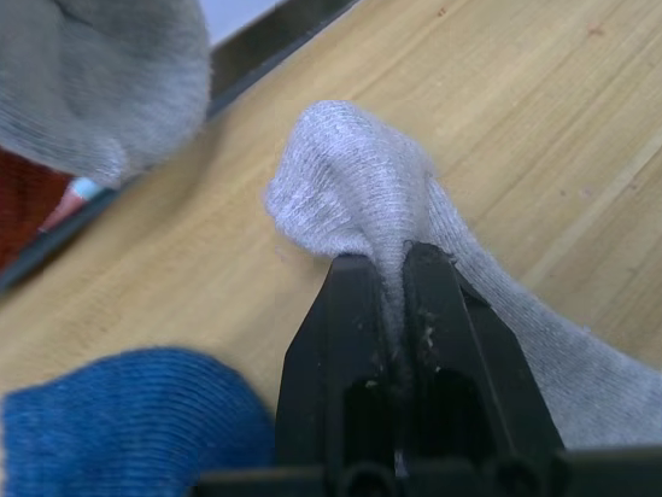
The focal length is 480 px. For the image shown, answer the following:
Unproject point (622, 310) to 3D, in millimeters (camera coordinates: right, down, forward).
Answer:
(73, 16, 115)

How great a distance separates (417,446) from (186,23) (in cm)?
12.7

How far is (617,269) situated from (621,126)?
0.164 ft

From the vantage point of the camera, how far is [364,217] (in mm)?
98

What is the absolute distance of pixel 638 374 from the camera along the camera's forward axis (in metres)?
0.100

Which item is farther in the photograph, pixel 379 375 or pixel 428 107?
pixel 428 107

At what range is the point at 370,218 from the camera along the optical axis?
0.318ft

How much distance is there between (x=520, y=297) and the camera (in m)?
0.102

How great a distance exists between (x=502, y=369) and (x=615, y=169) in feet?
0.323

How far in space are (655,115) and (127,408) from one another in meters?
0.168

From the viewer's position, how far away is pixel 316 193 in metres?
0.110

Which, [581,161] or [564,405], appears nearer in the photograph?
[564,405]

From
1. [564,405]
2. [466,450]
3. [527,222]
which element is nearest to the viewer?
[466,450]

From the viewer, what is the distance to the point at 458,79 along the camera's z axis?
0.159 metres

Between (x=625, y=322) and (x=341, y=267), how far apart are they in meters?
0.077

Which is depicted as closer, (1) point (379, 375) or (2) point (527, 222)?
(1) point (379, 375)

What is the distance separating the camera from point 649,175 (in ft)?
0.431

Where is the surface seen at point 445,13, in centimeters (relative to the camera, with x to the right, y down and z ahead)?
(4.4, -8.9, 17.5)

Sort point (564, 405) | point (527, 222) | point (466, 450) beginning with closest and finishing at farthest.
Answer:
point (466, 450) < point (564, 405) < point (527, 222)

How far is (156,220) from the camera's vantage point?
14.6cm

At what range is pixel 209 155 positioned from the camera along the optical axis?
15.6 cm

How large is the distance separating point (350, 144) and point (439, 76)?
0.253ft

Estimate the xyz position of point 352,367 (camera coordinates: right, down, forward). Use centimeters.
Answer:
(0.3, 1.6, 6.5)
